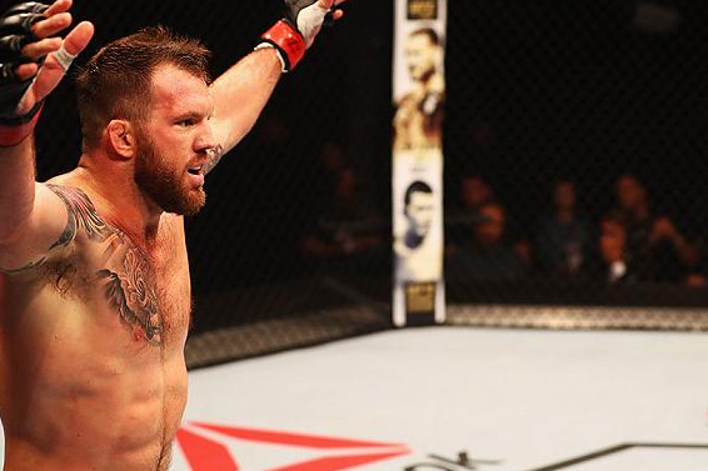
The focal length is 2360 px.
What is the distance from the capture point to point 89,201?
336cm

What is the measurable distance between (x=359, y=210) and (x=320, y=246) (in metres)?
0.39

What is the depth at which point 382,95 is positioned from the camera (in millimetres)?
8931

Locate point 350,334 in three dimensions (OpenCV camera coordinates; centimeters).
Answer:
(-1, 36, 857)

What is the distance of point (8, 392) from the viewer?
3327 mm

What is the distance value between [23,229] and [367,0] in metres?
6.16

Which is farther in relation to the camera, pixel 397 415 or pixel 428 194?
pixel 428 194

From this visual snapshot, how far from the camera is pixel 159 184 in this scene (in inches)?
136

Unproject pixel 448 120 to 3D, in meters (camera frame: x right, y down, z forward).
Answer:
(0.47, -0.57, 11.78)

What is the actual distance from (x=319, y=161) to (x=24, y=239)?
7970 millimetres

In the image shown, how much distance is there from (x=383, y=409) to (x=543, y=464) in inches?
39.6

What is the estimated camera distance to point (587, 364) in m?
7.81

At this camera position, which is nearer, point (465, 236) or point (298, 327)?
point (298, 327)

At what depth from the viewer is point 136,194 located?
3.49 meters

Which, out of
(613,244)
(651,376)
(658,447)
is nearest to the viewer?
(658,447)

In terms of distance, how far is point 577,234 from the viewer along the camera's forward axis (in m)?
10.5

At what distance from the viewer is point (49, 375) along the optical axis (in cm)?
328

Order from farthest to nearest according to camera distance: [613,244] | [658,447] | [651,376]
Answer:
[613,244] > [651,376] > [658,447]

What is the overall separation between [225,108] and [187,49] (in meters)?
0.97

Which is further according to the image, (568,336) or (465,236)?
(465,236)

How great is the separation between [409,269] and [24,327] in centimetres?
556

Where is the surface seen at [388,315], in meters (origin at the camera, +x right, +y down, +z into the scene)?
(0.13, 0.30, 8.89)

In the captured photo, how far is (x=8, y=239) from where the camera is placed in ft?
9.22
